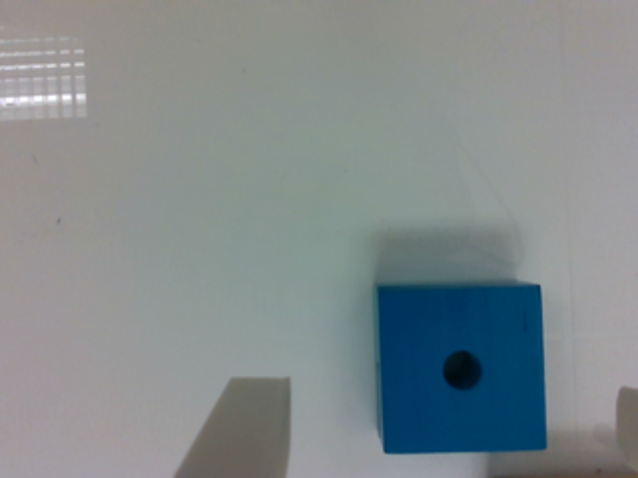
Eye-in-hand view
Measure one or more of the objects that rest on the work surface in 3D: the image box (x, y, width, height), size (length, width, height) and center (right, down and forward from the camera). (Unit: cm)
- blue cube: [377, 283, 169, 171], [7.1, 6.9, 2.8], [5.9, 5.4, 27.2] cm

